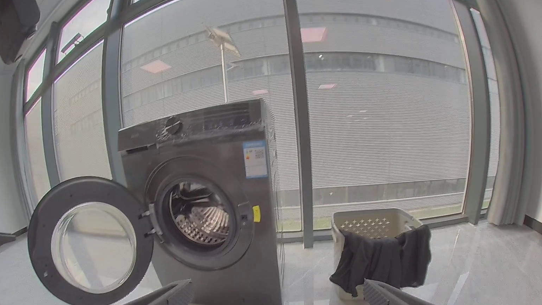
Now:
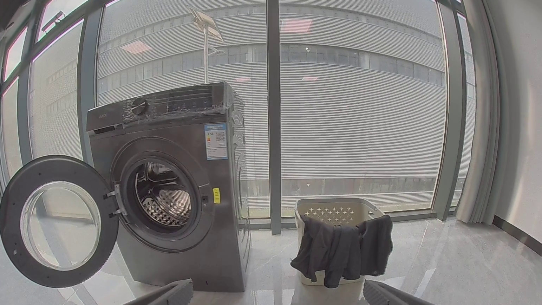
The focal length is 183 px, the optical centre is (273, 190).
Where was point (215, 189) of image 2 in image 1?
[255, 207]
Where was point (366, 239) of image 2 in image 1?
[406, 251]
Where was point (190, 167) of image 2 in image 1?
[229, 186]
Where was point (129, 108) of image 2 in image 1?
[163, 127]
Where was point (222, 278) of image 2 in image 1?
[258, 295]
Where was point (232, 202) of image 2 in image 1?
[271, 220]
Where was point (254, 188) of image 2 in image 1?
[285, 201]
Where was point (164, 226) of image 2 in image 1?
[200, 245]
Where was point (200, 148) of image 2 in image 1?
[238, 166]
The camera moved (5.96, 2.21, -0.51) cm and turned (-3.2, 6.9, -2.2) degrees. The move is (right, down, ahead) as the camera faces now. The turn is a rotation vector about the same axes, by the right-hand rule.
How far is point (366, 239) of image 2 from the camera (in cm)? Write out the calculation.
Match in image 1: (406, 251)
Lens distortion: too large to triangulate
Depth by eye ≈ 65.0 cm
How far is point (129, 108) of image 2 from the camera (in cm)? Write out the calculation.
Match in image 1: (163, 127)
Lens distortion: too large to triangulate
Depth by eye ≈ 48.1 cm
